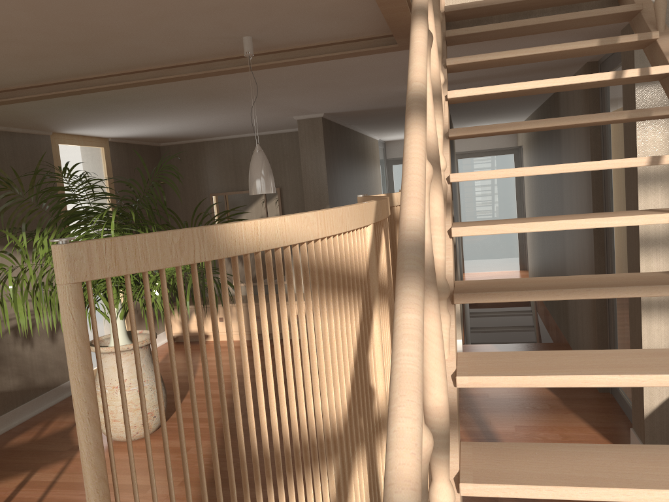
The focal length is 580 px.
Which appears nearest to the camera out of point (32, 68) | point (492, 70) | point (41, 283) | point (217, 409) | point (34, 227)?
point (32, 68)

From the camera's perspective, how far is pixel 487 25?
2706 mm

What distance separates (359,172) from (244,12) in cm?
499

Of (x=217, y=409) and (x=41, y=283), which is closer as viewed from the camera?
(x=41, y=283)

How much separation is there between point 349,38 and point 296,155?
12.2 feet

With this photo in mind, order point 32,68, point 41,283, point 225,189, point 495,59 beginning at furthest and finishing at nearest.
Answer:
point 225,189, point 41,283, point 32,68, point 495,59

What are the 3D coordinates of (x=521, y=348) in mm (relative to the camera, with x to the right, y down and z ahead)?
(1793, 933, 5571)

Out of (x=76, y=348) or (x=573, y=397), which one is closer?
(x=76, y=348)

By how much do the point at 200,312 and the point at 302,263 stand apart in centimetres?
26

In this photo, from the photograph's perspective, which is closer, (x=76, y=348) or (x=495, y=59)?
(x=76, y=348)

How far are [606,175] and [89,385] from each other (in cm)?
402

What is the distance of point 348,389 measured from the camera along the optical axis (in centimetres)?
118

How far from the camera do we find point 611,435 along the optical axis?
11.9 feet

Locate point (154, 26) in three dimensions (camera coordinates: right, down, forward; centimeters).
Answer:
(-82, -102, 264)

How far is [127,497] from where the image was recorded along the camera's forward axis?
3.36m

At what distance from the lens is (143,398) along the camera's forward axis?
79 cm

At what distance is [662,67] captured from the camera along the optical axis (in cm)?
220

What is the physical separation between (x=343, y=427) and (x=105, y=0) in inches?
76.3

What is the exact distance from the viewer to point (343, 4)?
2561mm

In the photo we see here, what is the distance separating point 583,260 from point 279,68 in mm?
2837

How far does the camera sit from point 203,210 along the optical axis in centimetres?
718

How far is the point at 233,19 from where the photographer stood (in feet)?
8.65

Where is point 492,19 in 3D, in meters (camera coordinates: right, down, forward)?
(0.84, -1.23, 3.09)
